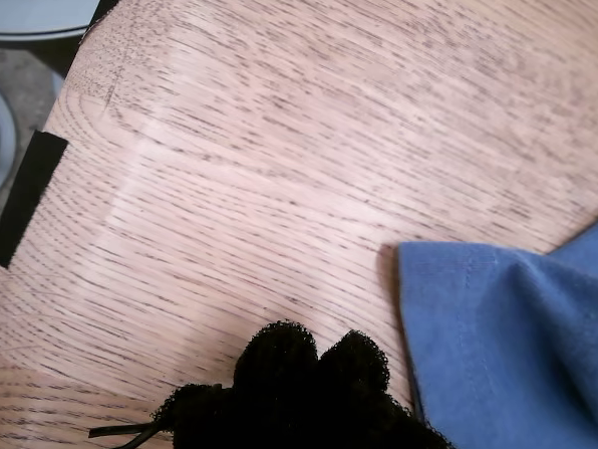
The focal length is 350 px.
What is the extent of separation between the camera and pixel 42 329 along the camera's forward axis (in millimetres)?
107

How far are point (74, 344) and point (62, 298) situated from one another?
14mm

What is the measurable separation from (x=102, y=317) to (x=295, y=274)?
0.203 ft

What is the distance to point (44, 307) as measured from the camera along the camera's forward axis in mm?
107

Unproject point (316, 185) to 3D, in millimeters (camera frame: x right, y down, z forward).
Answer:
(6, -14, 121)

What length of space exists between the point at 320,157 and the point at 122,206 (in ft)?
0.218

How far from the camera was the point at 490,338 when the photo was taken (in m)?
0.126

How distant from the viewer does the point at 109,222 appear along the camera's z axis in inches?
4.33

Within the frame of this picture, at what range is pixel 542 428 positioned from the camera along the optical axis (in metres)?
0.127

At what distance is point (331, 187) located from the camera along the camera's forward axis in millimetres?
121

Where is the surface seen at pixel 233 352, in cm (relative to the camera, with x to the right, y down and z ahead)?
(-2.2, 4.2, 11.5)

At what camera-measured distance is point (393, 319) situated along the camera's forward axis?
124 millimetres

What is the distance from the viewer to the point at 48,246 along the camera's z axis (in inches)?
4.24

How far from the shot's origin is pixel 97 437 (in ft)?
0.358

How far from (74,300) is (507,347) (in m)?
0.147

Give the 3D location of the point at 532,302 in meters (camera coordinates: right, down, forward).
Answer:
(0.081, 0.027, 0.121)

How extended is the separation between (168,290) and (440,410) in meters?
0.102

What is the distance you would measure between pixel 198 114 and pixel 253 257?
0.166 ft
